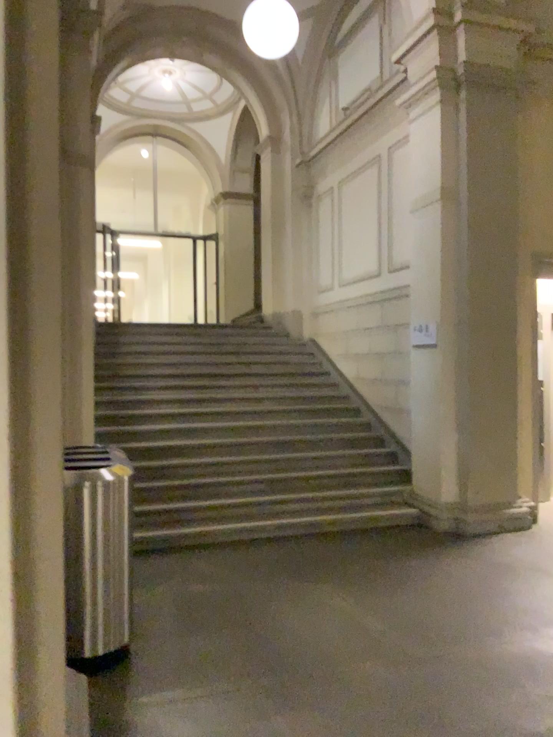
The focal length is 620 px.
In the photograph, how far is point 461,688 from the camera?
2.95 meters

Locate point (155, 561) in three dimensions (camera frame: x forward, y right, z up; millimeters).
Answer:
(4902, -968, -1547)

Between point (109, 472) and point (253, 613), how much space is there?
4.49 ft

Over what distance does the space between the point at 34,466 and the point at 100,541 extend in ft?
3.83

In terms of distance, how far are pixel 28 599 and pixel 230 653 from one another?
1.55 meters

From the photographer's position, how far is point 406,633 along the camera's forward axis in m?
3.54

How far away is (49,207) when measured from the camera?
6.82 ft

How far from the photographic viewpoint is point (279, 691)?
2920mm

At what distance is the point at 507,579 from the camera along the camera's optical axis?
4.43 metres

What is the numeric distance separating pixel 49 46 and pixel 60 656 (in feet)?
6.80

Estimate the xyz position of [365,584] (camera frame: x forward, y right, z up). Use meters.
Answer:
(4.32, 0.62, -1.52)

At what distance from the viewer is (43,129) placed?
2080 mm

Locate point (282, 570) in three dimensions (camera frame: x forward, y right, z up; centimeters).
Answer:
(465, 3, -153)

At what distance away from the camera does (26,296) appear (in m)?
2.06

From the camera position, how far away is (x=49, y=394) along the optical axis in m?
2.08

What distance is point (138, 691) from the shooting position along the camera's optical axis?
2.94 metres
